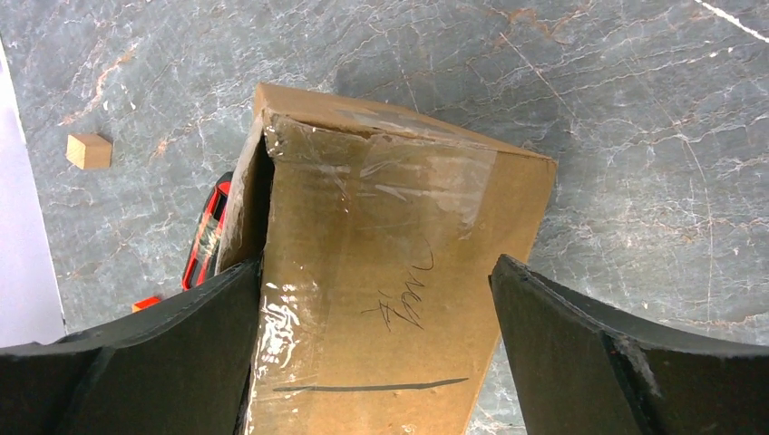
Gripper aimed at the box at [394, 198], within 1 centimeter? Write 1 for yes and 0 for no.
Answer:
0
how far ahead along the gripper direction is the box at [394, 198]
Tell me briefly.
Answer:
To be level with the box at [394, 198], the gripper must still advance 0.4 inches.
